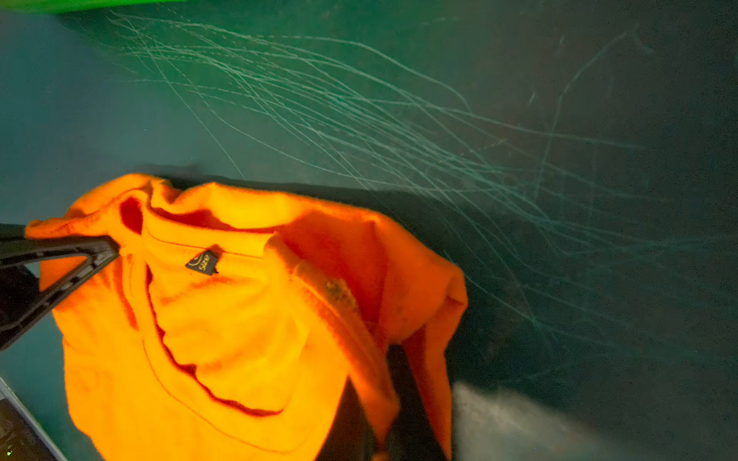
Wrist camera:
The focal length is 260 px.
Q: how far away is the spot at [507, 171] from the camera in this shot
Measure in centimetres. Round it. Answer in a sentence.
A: Along the camera's viewing axis, the spot at [507, 171] is 9 centimetres out.
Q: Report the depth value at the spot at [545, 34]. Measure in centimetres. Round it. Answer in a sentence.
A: The spot at [545, 34] appears at a camera distance of 9 centimetres.
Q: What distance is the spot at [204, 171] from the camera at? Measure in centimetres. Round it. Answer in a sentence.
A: Relative to the camera, the spot at [204, 171] sits at a depth of 15 centimetres.
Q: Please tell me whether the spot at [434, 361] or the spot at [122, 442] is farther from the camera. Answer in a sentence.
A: Between the spot at [434, 361] and the spot at [122, 442], the one lying at greater depth is the spot at [122, 442].
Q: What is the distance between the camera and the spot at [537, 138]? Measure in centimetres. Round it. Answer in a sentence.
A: From the viewpoint of this photo, the spot at [537, 138] is 9 centimetres away.
